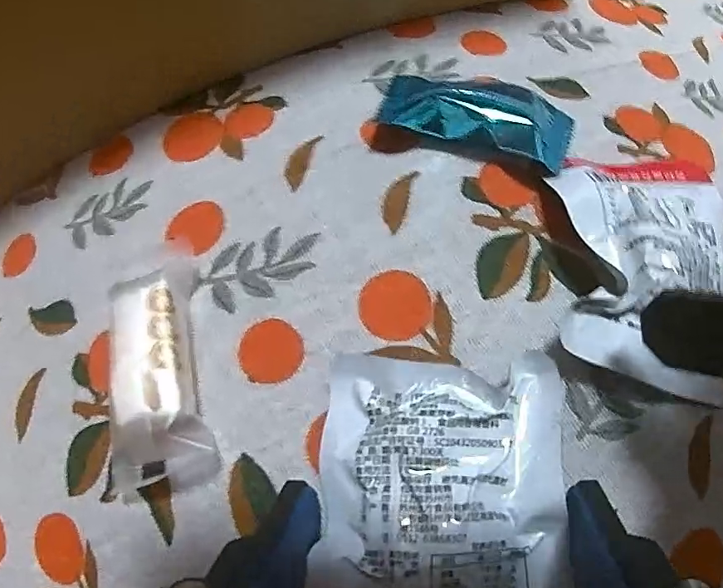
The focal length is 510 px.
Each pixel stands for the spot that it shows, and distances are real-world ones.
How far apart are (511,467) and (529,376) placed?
0.088ft

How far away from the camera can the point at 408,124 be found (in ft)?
0.525

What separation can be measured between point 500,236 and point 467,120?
0.132 ft

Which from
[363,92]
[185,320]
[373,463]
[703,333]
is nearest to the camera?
[703,333]

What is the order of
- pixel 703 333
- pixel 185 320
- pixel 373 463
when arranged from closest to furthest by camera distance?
1. pixel 703 333
2. pixel 373 463
3. pixel 185 320

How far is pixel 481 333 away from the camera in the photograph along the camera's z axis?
0.138 metres

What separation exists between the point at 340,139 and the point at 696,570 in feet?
0.579

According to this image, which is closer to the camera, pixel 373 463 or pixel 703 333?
pixel 703 333

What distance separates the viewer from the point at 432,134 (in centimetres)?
16.2

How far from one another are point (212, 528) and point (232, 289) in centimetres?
6.9

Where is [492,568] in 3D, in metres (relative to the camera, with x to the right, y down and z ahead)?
(0.027, 0.059, 0.096)

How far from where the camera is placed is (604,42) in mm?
193

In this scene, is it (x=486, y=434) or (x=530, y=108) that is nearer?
(x=486, y=434)

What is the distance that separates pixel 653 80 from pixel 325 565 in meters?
0.219

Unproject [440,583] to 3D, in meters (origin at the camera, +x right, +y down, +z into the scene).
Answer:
(0.015, 0.061, 0.095)

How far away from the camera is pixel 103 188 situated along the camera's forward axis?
0.575 feet

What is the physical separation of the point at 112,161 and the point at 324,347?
120mm

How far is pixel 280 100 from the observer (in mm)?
185

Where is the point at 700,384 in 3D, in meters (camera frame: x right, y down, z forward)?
(0.098, 0.024, 0.123)

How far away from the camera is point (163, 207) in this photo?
167 mm

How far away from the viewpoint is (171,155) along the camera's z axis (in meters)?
0.178

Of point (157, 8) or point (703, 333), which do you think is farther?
point (157, 8)

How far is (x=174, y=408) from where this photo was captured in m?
0.124
